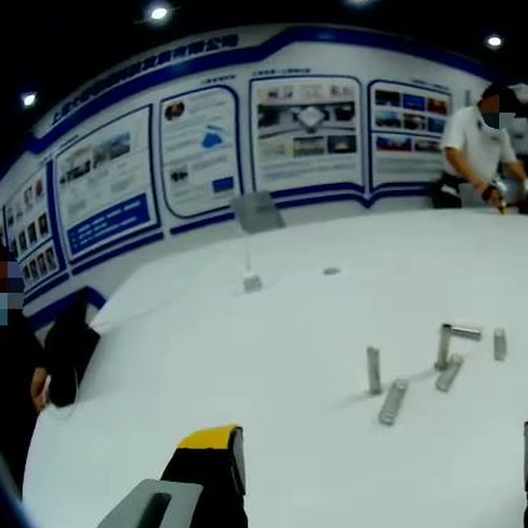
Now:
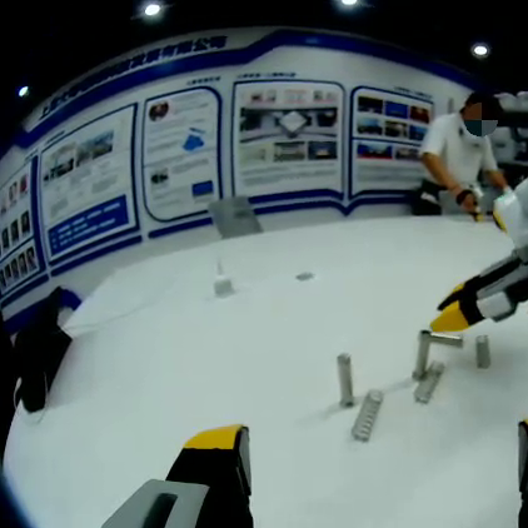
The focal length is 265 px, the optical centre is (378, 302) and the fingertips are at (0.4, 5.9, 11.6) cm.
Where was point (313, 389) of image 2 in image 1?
[342, 379]
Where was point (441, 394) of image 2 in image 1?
[460, 384]
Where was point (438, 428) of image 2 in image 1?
[458, 417]
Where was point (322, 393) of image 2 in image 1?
[348, 383]
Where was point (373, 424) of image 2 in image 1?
[398, 412]
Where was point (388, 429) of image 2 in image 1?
[412, 417]
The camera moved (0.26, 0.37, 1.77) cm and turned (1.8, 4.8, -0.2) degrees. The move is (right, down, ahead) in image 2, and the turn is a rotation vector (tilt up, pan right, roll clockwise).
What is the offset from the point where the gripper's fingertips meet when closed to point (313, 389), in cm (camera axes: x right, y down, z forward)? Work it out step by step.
Same point in image 1: (342, 379)
Lens distortion: small
Without the rotation = (342, 379) rotated by (-1.8, -4.8, 0.2) degrees = (318, 389)
Parallax in x = 318 - 313 = 5 px, too small to triangulate
Estimated depth ≈ 26.1 cm
Right of the camera ≈ -6.8 cm
Down from the camera ≈ 9.1 cm
Offset = (right, down, depth) - fingertips = (-6.8, 9.1, 26.1) - (0.4, 5.9, 11.6) = (-7.2, 3.2, 14.5) cm
Between the fingers? no
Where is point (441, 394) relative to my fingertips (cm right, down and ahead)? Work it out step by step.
Same point in image 1: (460, 384)
Lens distortion: small
Without the rotation = (460, 384) rotated by (-1.8, -4.8, 0.2) degrees = (437, 392)
Parallax in x = 437 - 441 = -4 px, too small to triangulate
Estimated depth ≈ 25.8 cm
Right of the camera ≈ 6.5 cm
Down from the camera ≈ 9.5 cm
Offset = (right, down, depth) - fingertips = (6.5, 9.5, 25.8) - (0.4, 5.9, 11.6) = (6.1, 3.6, 14.2) cm
Between the fingers? no
